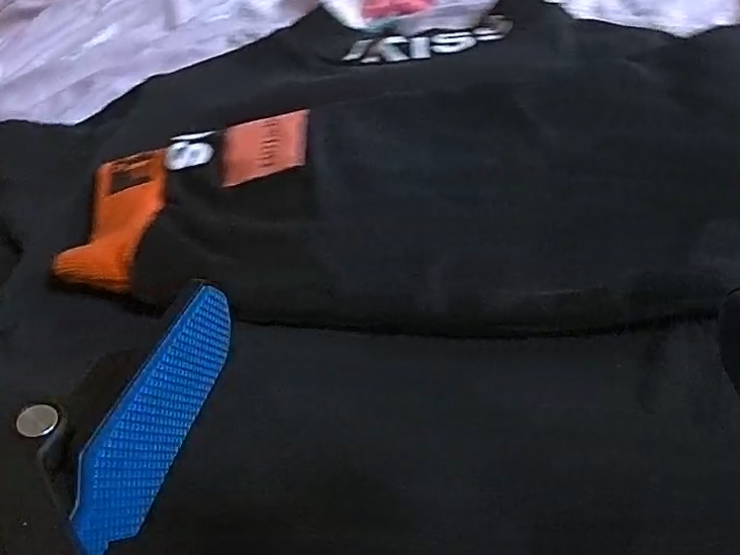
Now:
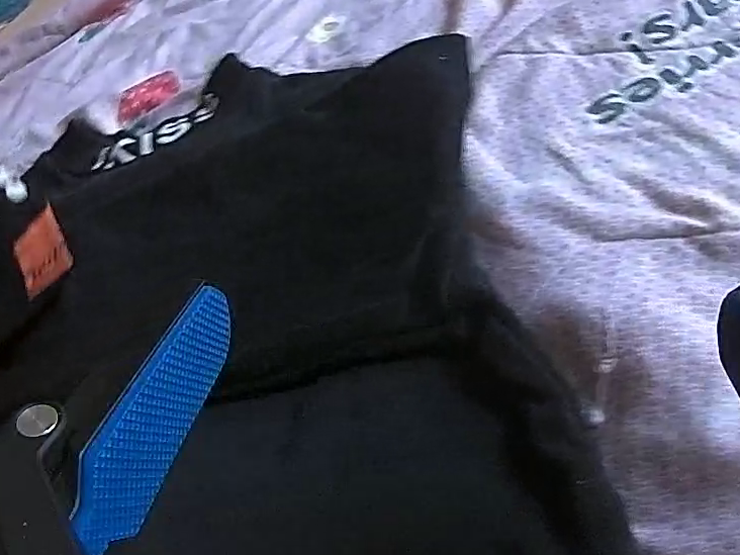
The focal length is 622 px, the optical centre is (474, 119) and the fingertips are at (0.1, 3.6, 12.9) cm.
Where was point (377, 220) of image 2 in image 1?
[722, 185]
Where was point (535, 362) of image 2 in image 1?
out of view
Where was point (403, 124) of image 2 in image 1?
[739, 100]
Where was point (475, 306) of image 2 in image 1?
out of view
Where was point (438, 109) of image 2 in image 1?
out of view
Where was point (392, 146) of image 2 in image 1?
[729, 118]
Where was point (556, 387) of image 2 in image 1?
out of view
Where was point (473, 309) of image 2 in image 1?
out of view
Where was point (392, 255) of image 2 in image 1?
out of view
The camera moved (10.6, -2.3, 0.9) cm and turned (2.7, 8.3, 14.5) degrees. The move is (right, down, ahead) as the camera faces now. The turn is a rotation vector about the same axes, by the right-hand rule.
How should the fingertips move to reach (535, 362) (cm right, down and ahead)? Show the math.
In image 1: out of view, so can't triangulate
Estimated depth ≈ 16.5 cm
Right of the camera ≈ 1.7 cm
Down from the camera ≈ 6.8 cm
From the fingertips = (right, down, depth) − fingertips = (1.7, 6.8, 16.5) − (0.1, 3.6, 12.9) = (1.6, 3.2, 3.6) cm
Between the fingers? no
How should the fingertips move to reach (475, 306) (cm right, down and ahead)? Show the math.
In image 1: out of view, so can't triangulate
Estimated depth ≈ 18.4 cm
Right of the camera ≈ 0.0 cm
Down from the camera ≈ 5.7 cm
From the fingertips = (right, down, depth) − fingertips = (0.0, 5.7, 18.4) − (0.1, 3.6, 12.9) = (-0.1, 2.1, 5.5) cm
Between the fingers? no
